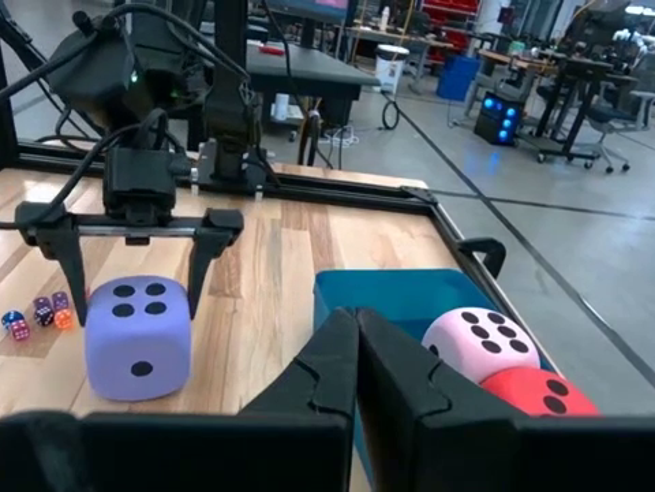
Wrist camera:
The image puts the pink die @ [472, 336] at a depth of 39.4 centimetres.
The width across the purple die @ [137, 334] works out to 7.8 centimetres.
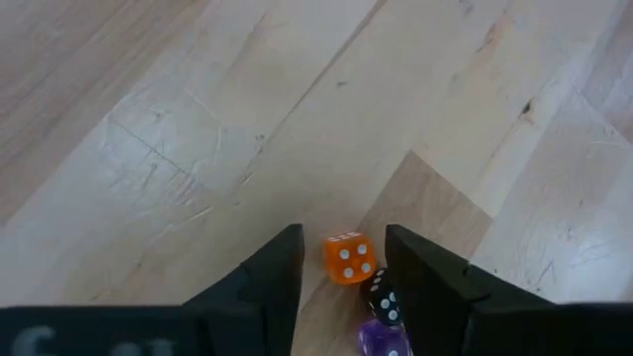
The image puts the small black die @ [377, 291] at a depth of 10.6 centimetres.
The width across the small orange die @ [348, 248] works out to 1.6 centimetres.
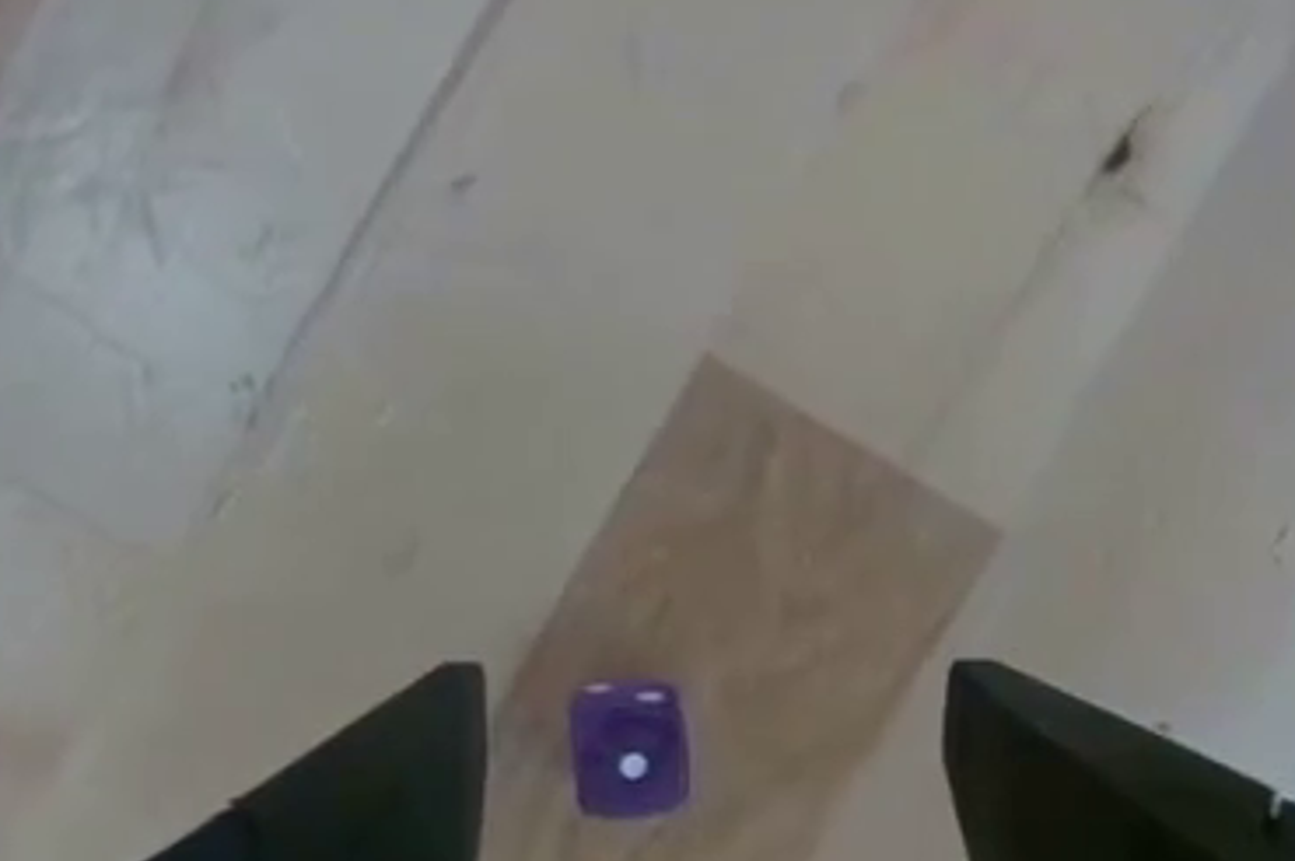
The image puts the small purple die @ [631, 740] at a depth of 13.5 centimetres.
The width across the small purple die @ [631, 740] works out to 1.3 centimetres.
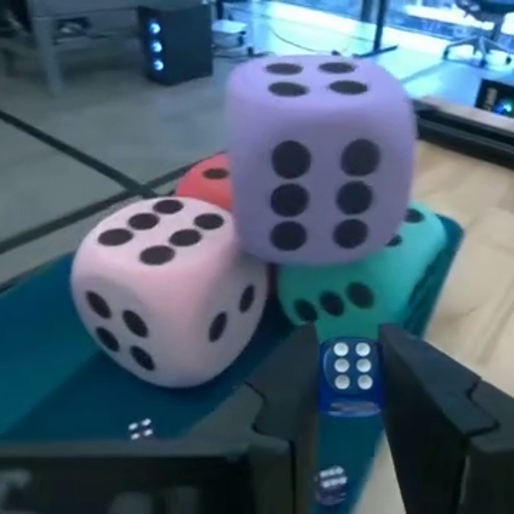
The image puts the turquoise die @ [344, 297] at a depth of 25.6 centimetres.
